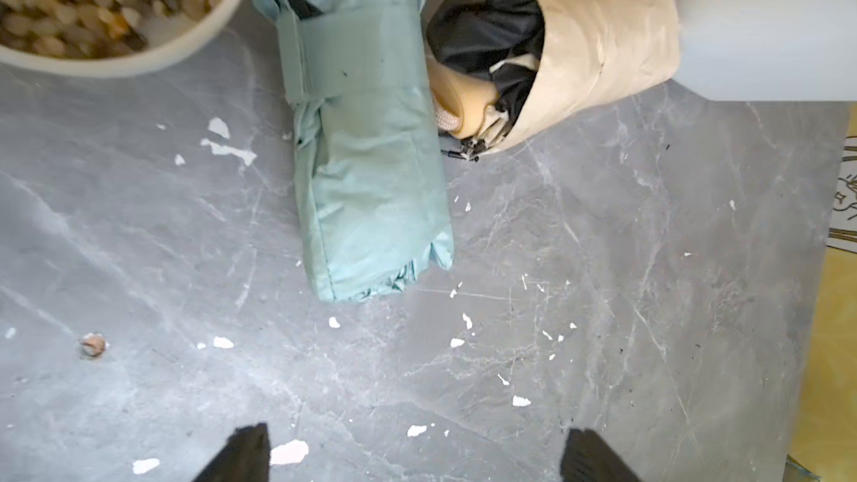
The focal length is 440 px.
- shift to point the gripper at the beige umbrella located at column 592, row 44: right by 0.09 m, up by 0.06 m
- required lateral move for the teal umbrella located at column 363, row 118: left
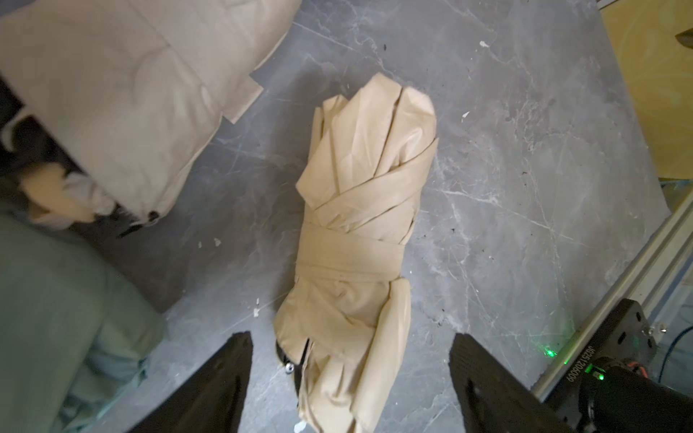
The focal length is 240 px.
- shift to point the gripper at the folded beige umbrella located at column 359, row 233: right by 0.01 m, up by 0.02 m
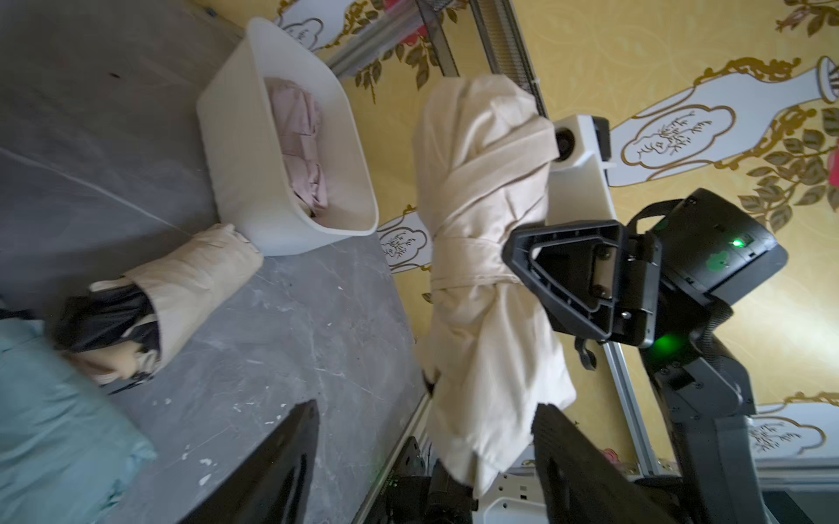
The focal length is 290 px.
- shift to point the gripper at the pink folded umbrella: left by 0.16 m, up by 0.03 m
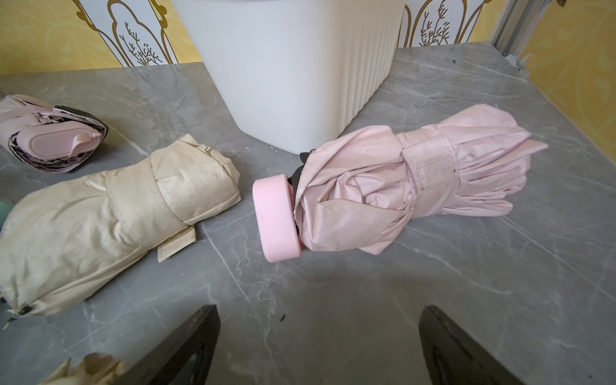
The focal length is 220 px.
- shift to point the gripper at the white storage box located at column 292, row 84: left by 0.02 m, up by 0.08 m
